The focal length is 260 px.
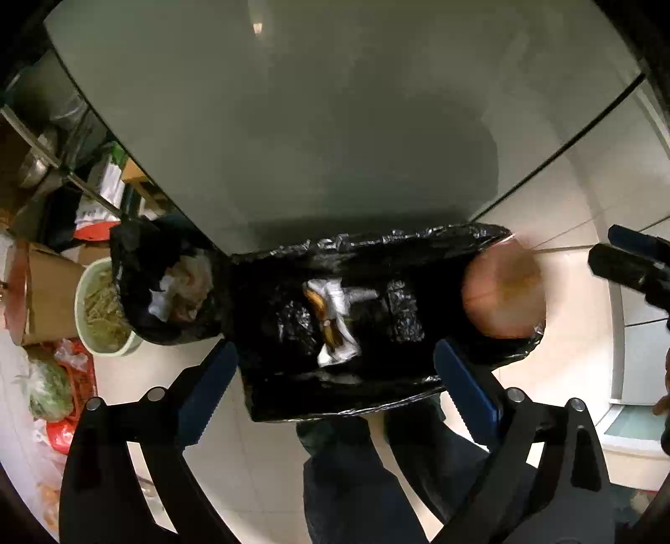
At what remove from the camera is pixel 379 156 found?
176 millimetres

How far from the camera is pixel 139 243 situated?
1.259ft

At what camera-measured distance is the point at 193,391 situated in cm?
6.9

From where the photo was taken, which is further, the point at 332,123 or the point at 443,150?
the point at 443,150

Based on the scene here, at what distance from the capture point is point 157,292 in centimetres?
42.3

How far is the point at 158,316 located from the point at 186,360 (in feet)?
0.763

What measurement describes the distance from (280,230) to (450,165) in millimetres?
199

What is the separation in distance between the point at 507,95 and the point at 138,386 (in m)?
0.923

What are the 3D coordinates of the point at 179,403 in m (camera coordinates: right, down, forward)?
(-0.049, 0.041, 0.062)

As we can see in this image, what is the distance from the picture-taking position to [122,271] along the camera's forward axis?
1.147 ft

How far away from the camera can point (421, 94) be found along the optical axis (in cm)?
11.4

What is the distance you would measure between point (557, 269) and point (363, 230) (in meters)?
0.799

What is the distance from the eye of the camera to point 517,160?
0.176m

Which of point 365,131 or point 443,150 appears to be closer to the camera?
point 365,131

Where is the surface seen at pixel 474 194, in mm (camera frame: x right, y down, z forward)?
(152, -86, 247)

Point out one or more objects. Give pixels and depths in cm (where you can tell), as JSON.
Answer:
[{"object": "black liner", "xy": [377, 393]}, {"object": "green bowl", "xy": [105, 310]}, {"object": "grey fridge door", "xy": [293, 126], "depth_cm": 13.5}, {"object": "round orange noodle-cup", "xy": [505, 289]}, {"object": "banana peel", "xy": [325, 320]}, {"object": "cardboard box", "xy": [46, 289]}]

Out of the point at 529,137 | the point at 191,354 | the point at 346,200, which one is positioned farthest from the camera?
the point at 191,354

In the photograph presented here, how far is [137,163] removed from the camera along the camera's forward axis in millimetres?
128
